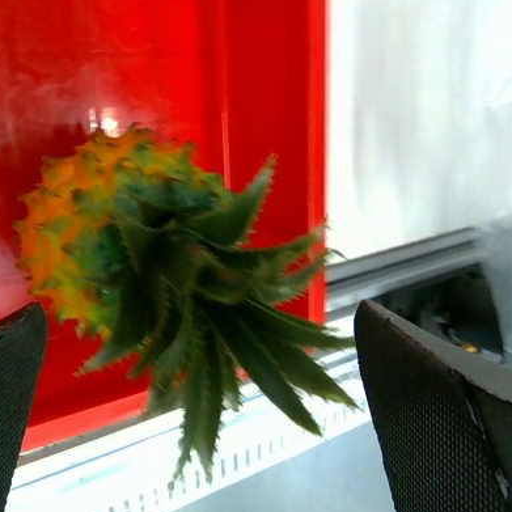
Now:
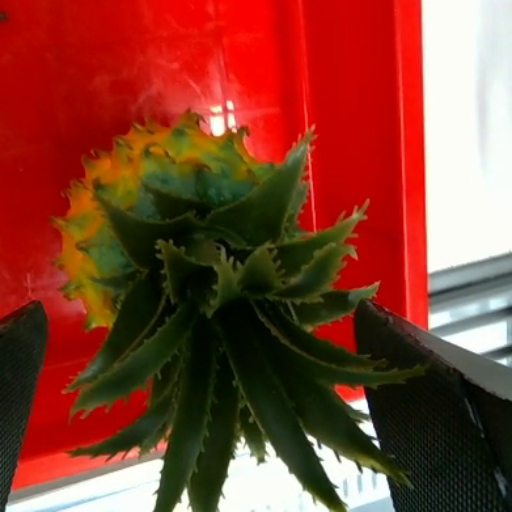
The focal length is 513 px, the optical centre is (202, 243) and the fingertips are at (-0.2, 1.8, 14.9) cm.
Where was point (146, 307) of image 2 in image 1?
[137, 302]
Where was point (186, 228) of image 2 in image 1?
[164, 232]
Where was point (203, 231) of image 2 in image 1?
[175, 233]
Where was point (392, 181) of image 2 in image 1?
[299, 191]
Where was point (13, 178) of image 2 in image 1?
out of view
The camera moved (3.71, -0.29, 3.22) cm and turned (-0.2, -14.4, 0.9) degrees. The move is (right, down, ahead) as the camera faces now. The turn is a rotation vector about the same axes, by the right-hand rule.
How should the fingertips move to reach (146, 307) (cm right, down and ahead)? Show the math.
In image 1: (137, 302)
Lens distortion: small
Corrected for the turn = (137, 302) rotated by (0.2, 14.4, -0.9) degrees = (268, 300)
Parallax in x = 268 - 146 = 122 px
Pixels from centre = 268 - 202 = 66 px
Depth = (focal length * move right - pixels from centre * move ahead) / parallax = (513 * 3.71 - 66 * 3.22) / 122 = (1903.23 - 212.52) / 122 = 1690.71 / 122 = 13.9 cm
Right of the camera = (x - centre x) * depth / focal length = (146 - 202) * 13.9 / 513 = -1.5 cm
Down from the camera = (y - centre y) * depth / focal length = (307 - 243) * 13.9 / 513 = 1.7 cm
Offset = (right, down, depth) - fingertips = (-1.5, 1.7, 13.9) - (-0.2, 1.8, 14.9) = (-1.3, -0.1, -1.0) cm
Would the fingertips close on that exact spot? yes
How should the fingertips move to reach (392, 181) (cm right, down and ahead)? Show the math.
In image 1: (299, 191)
Lens distortion: small
Corrected for the turn = (299, 191) rotated by (0.2, 14.4, -0.9) degrees = (441, 182)
Parallax in x = 441 - 392 = 49 px
Pixels from centre = 441 - 202 = 239 px
Depth = (focal length * move right - pixels from centre * move ahead) / parallax = (513 * 3.71 - 239 * 3.22) / 49 = (1903.23 - 769.58) / 49 = 1133.65 / 49 = 23.1 cm
Right of the camera = (x - centre x) * depth / focal length = (392 - 202) * 23.1 / 513 = 8.6 cm
Down from the camera = (y - centre y) * depth / focal length = (181 - 243) * 23.1 / 513 = -2.8 cm
Offset = (right, down, depth) - fingertips = (8.6, -2.8, 23.1) - (-0.2, 1.8, 14.9) = (8.8, -4.6, 8.2) cm
Would the fingertips close on that exact spot? no
